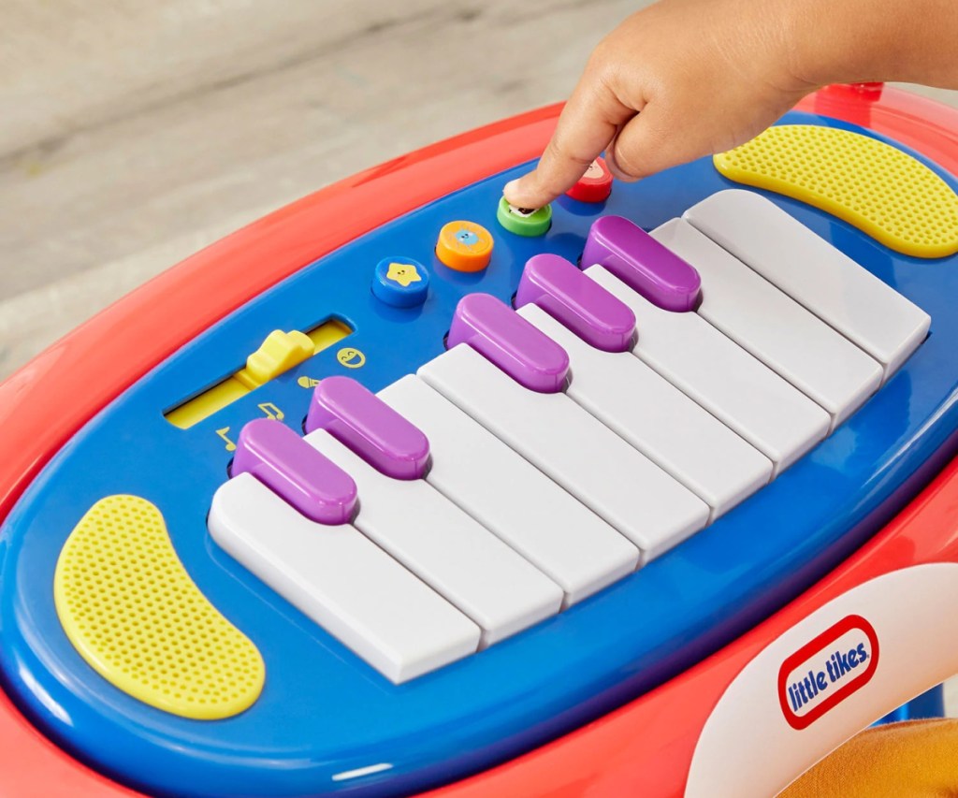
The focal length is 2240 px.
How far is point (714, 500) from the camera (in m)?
0.670
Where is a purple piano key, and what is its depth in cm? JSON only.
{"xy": [642, 264], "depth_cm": 72.4}
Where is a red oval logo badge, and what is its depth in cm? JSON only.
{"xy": [827, 671], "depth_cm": 66.8}
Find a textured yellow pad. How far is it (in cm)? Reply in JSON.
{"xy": [150, 616], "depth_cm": 62.3}
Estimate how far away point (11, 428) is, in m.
0.681
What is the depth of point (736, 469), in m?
0.678
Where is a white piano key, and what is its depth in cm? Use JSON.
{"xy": [571, 450], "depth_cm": 67.2}
